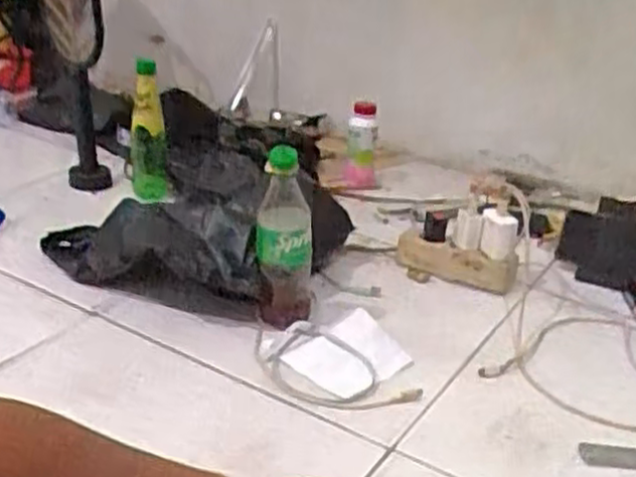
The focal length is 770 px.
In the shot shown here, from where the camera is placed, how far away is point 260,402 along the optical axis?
0.780 metres

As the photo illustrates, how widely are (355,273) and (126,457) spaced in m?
0.590

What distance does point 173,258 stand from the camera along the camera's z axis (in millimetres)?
911

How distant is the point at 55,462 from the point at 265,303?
18.09 inches

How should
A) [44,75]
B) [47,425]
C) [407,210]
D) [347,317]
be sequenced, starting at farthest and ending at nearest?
[44,75] > [407,210] > [347,317] > [47,425]

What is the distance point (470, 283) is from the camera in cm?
102.0

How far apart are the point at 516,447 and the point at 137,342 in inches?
16.42

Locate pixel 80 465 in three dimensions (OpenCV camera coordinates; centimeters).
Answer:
(-13.5, 12.9, 43.1)

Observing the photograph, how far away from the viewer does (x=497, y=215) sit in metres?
0.992

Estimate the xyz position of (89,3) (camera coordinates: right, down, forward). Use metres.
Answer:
(-0.302, -0.310, 1.003)

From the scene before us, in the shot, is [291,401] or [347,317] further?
[347,317]

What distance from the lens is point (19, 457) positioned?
407mm

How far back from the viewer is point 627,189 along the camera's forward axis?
138.8 centimetres

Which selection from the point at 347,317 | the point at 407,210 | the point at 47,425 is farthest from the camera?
the point at 407,210

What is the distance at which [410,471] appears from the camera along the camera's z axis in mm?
697

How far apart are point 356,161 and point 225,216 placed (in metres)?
0.480

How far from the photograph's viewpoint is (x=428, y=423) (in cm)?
75.6

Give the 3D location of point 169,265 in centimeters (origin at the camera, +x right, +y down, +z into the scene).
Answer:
(-17.8, 3.2, 91.5)

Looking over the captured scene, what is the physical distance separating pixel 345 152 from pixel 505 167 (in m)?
0.284

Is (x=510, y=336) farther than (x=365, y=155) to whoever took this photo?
No

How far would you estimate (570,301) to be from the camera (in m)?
0.988

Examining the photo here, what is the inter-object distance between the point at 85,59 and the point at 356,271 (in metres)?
0.506

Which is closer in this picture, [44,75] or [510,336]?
[510,336]
